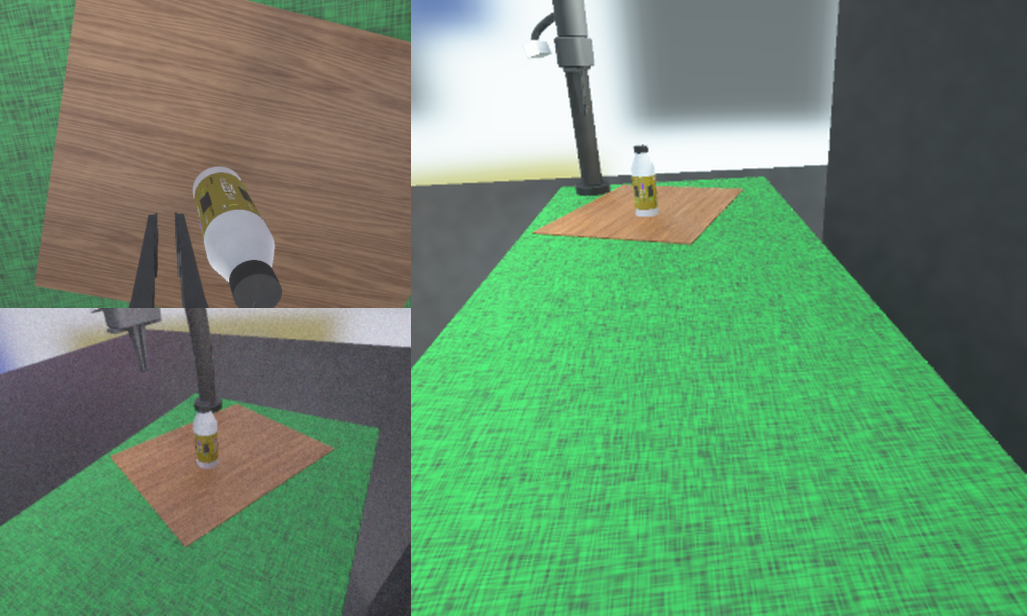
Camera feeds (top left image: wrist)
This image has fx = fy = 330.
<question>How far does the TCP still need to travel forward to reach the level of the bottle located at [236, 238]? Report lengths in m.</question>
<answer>about 0.097 m</answer>
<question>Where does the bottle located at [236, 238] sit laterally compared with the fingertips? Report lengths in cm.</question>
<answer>right by 4.9 cm</answer>
